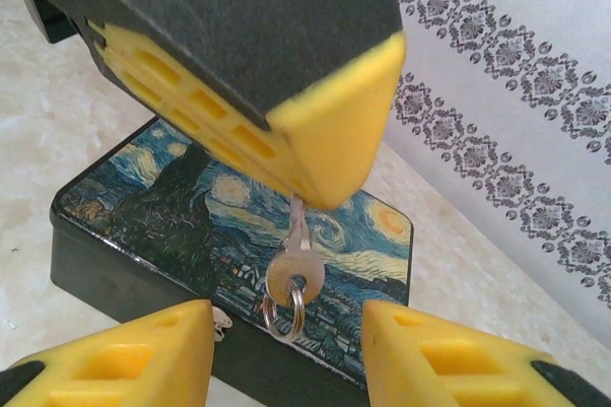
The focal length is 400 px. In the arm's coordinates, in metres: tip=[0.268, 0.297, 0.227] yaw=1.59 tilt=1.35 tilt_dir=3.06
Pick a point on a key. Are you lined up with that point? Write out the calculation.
Key: at (298, 261)
Going straight down, the gripper lands at: (289, 320)
Gap right in the picture ~ -0.002 m
Gap up in the picture ~ 0.008 m
Picture right, in the arm's axes = (cos(yaw), sin(yaw)) = (cos(1.59), sin(1.59)) = (-0.019, 1.000)
Picture up, in the arm's axes = (-sin(yaw), cos(yaw)) = (-1.000, -0.019)
Move = gap right * picture right + gap up * picture up = -0.002 * (-0.019, 1.000) + 0.008 * (-1.000, -0.019) = (-0.008, -0.002) m
Goal = tip + move = (0.268, 0.297) + (-0.008, -0.002) = (0.260, 0.295) m
Distance to move = sqrt((-0.008)**2 + (-0.002)**2) = 0.008 m
Lined up (within 0.02 m)? 0.008 < 0.02, so yes
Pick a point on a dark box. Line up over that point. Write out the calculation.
Dark box: at (160, 228)
Going straight down, the gripper lands at: (289, 320)
Gap right in the picture ~ -0.033 m
Gap up in the picture ~ 0.123 m
Picture right, in the arm's axes = (cos(yaw), sin(yaw)) = (cos(1.59), sin(1.59)) = (-0.019, 1.000)
Picture up, in the arm's axes = (-sin(yaw), cos(yaw)) = (-1.000, -0.019)
Move = gap right * picture right + gap up * picture up = -0.033 * (-0.019, 1.000) + 0.123 * (-1.000, -0.019) = (-0.122, -0.035) m
Goal = tip + move = (0.268, 0.297) + (-0.122, -0.035) = (0.146, 0.262) m
Distance to move = sqrt((-0.122)**2 + (-0.035)**2) = 0.127 m
Lined up to begin with (within 0.02 m)? 0.127 >= 0.02, so no
